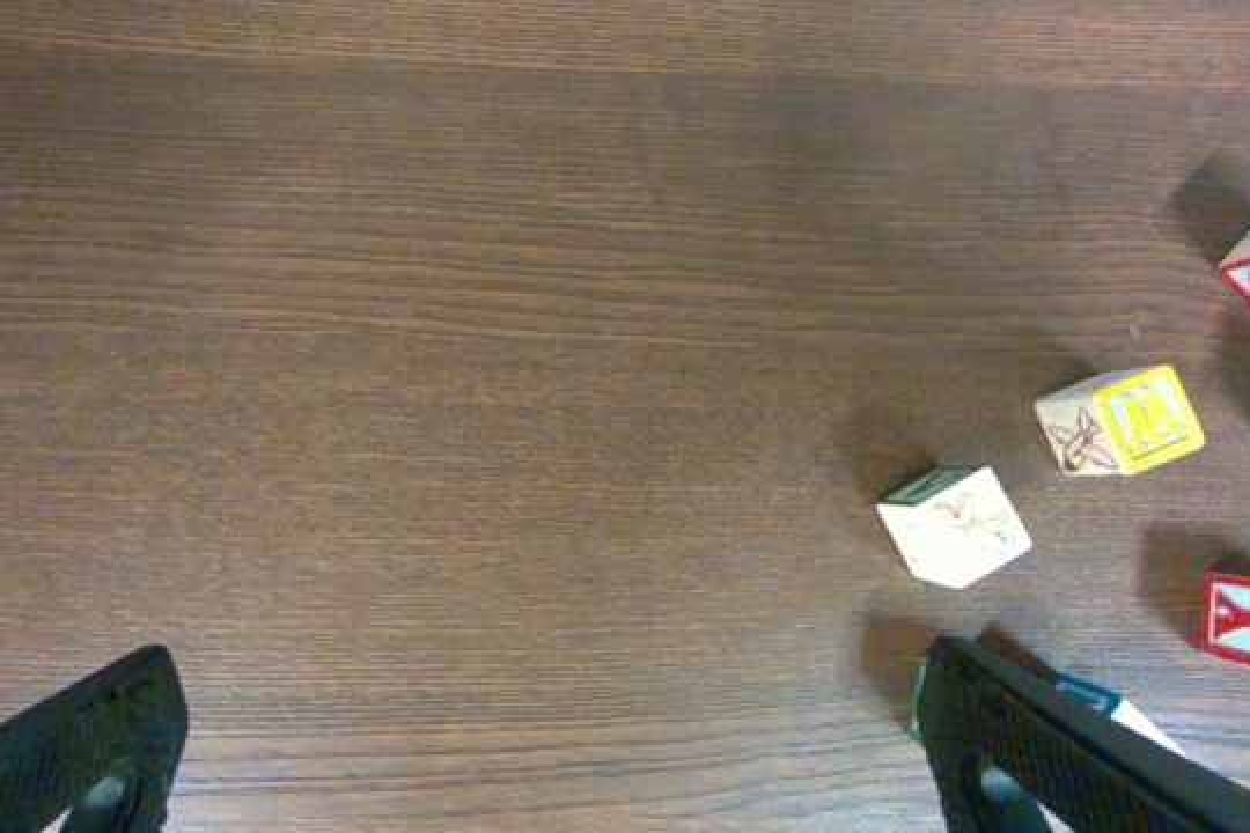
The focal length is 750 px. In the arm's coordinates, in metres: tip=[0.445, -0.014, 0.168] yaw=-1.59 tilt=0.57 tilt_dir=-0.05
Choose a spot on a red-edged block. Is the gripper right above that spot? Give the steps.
Red-edged block: pixel (1241, 600)
Where the gripper would land: (542, 565)
Error right in the picture ≈ 0.248 m
Error up in the picture ≈ -0.009 m
Picture right, in the arm's axes = (cos(yaw), sin(yaw)) = (cos(-1.59), sin(-1.59)) = (-0.019, -1.000)
Picture up, in the arm's axes = (-sin(yaw), cos(yaw)) = (1.000, -0.019)
Move = error right × picture right + error up × picture up = 0.248 × (-0.019, -1.000) + (-0.009) × (1.000, -0.019) = (-0.014, -0.248) m
Goal = tip + move = (0.445, -0.014) + (-0.014, -0.248) = (0.431, -0.262) m
Length of the move = √((-0.014)² + (-0.248)²) = 0.248 m
Lined up (within 0.02 m)? 0.248 ≥ 0.02, so no
